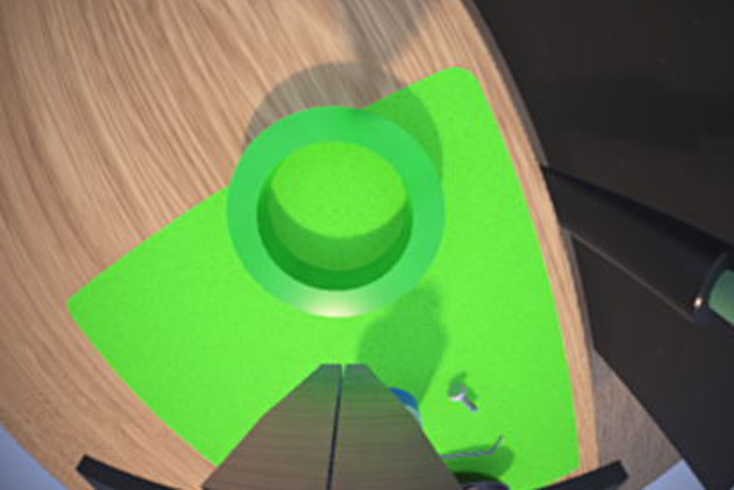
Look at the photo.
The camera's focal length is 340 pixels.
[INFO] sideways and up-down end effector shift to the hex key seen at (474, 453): Right by 10.9 centimetres, down by 22.6 centimetres.
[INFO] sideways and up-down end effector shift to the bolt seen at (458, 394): Right by 7.2 centimetres, down by 11.6 centimetres.
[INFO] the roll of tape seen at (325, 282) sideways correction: Left by 1.6 centimetres.
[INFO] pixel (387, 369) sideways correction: Right by 2.1 centimetres.
